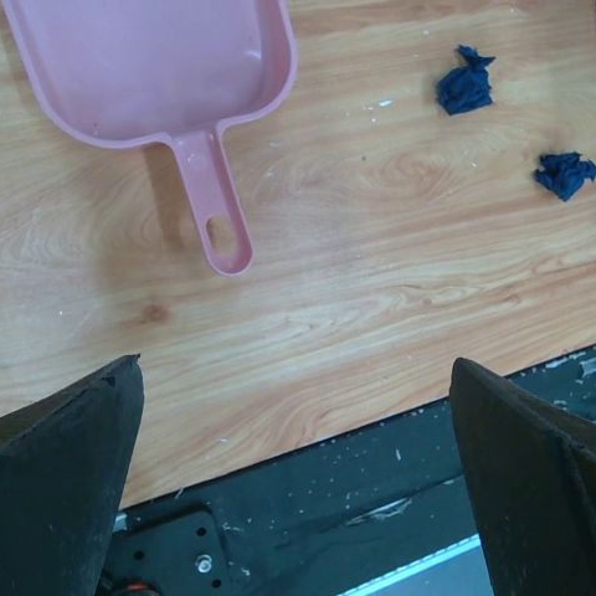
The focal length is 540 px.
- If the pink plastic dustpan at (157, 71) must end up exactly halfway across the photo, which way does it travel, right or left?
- Right.
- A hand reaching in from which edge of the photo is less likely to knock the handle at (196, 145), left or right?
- Right.
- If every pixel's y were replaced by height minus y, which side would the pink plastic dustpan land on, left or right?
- Left.
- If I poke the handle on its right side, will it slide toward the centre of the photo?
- No.
